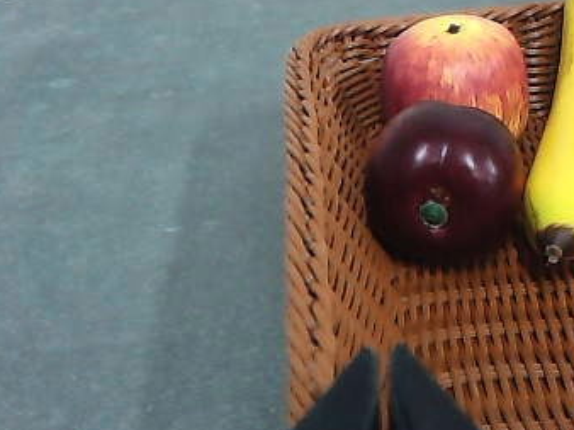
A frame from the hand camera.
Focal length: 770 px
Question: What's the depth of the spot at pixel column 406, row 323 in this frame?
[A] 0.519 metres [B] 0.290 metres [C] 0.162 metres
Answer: [B]

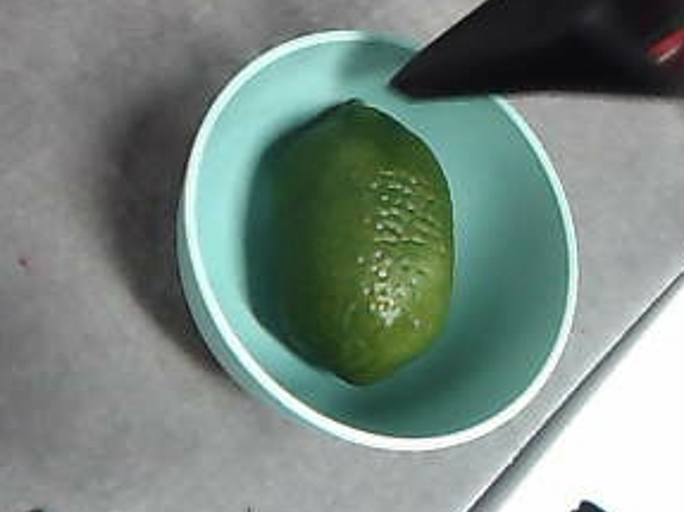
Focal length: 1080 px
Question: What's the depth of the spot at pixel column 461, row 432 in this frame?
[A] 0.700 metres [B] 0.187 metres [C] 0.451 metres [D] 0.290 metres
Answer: [D]

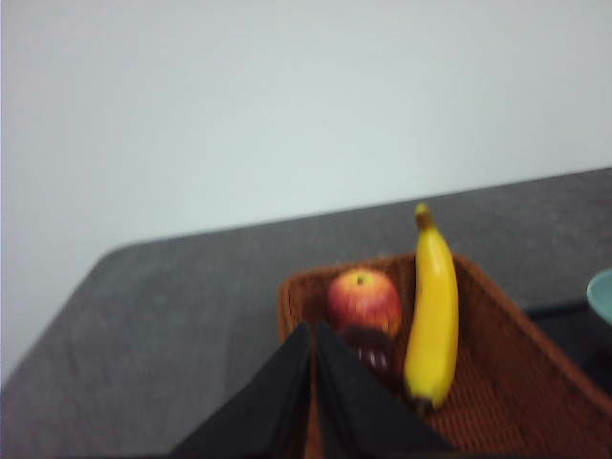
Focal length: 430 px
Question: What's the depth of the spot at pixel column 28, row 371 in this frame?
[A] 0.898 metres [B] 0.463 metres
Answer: [B]

